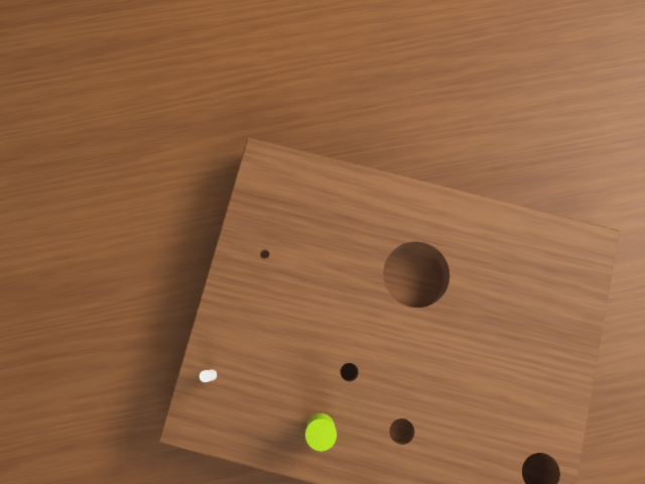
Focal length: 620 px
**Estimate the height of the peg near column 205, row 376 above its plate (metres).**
0.015

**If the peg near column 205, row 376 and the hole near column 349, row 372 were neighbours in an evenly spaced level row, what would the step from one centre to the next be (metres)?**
0.059

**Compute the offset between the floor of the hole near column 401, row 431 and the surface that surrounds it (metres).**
0.008

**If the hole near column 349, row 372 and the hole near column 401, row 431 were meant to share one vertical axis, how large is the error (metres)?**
0.033

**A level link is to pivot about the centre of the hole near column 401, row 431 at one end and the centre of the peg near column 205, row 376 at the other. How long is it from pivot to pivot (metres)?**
0.085

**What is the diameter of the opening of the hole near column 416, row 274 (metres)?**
0.030

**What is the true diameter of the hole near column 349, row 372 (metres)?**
0.008

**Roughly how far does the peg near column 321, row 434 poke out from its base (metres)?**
0.023

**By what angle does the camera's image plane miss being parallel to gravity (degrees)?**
80

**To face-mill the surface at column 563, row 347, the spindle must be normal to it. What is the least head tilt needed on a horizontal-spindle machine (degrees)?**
90

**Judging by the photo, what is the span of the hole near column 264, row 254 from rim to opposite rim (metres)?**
0.004

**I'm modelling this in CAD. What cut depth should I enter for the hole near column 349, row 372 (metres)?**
0.013

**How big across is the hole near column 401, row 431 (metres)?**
0.011

